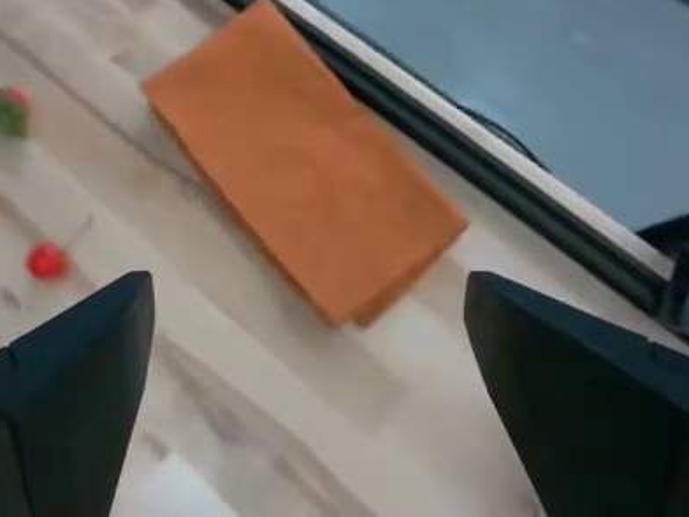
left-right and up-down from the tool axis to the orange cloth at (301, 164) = 0.8 cm right and 6.6 cm down
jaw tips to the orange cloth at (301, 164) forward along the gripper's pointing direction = 30.1 cm
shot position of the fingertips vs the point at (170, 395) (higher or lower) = higher
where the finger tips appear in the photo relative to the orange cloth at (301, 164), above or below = below
